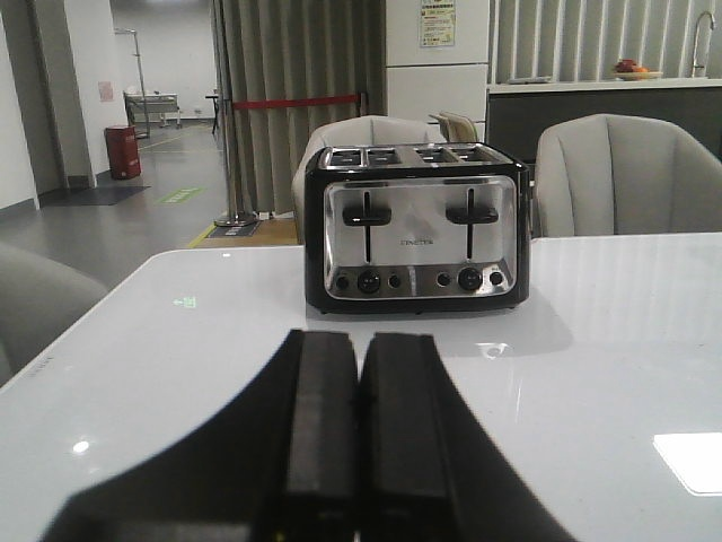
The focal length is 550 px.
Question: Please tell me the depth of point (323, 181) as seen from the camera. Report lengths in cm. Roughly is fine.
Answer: 61

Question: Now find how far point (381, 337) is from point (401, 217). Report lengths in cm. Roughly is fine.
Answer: 51

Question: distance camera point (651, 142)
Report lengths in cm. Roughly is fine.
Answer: 141

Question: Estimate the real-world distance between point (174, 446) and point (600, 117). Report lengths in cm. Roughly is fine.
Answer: 157

